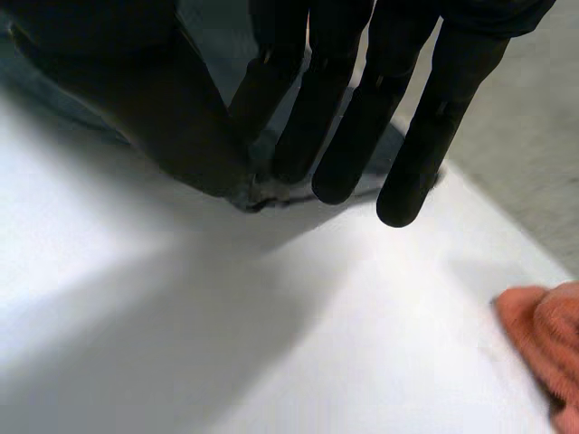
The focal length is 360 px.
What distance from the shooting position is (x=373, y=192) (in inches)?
14.52

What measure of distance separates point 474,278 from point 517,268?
132 mm

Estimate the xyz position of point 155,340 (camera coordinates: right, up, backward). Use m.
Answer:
(-0.059, -0.057, -0.160)

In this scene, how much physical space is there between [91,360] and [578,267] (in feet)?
2.24

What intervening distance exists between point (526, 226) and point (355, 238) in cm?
44.4

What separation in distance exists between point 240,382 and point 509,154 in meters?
0.58

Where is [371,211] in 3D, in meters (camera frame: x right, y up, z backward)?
(0.081, 0.003, -0.340)

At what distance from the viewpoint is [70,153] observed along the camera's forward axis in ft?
0.67

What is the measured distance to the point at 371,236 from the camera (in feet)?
1.01

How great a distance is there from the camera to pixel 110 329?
0.15 meters

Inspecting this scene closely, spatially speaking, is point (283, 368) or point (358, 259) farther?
point (358, 259)

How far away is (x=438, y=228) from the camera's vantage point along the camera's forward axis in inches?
15.67

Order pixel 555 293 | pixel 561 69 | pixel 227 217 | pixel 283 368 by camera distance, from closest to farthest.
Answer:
pixel 283 368 < pixel 227 217 < pixel 555 293 < pixel 561 69

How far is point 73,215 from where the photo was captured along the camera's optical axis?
0.18 m

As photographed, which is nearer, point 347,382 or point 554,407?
point 347,382

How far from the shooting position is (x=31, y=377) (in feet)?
0.43

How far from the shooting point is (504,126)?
1.848ft

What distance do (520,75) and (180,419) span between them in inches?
24.79

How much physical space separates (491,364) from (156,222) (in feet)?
0.89

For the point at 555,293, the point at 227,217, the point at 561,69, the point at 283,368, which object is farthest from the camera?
the point at 561,69

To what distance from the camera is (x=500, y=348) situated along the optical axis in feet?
0.98

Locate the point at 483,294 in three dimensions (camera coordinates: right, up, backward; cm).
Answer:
(19.4, -7.9, -34.8)

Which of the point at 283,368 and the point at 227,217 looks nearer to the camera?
the point at 283,368
